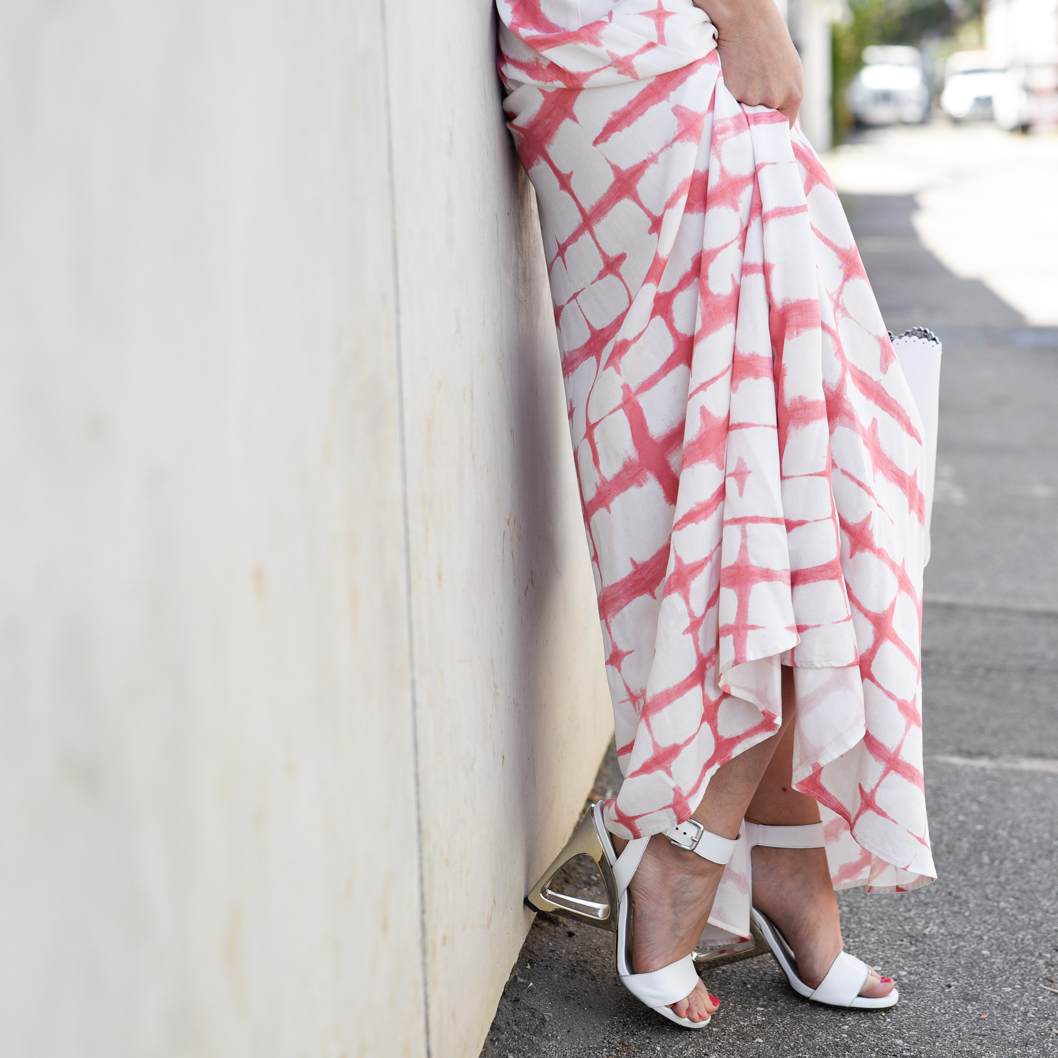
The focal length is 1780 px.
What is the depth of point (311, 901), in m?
1.222
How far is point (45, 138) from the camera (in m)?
0.997
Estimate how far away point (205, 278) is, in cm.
110.4
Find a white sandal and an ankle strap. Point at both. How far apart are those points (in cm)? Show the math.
White sandal: at (621, 904), depth ~ 166.7 cm
Ankle strap: at (785, 836), depth ~ 174.3 cm
Offset in the image plane ~ 17.2 cm
Depth offset = 174.3 - 166.7 = 7.6 cm
Distance = sqrt(offset in the image plane**2 + depth offset**2) = sqrt(17.2**2 + 7.6**2) = 18.8 cm
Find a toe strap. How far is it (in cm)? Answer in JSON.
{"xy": [663, 983], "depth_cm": 164.9}
